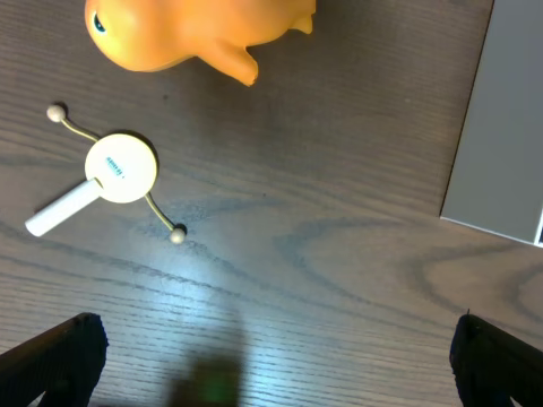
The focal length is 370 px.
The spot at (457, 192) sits 0.29 m from the camera.
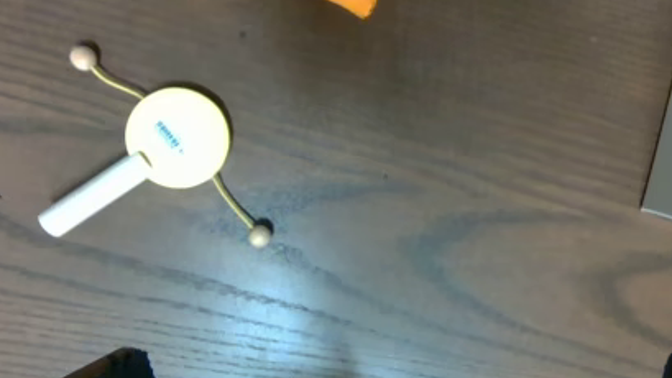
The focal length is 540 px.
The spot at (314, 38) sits 0.28 m from the camera.
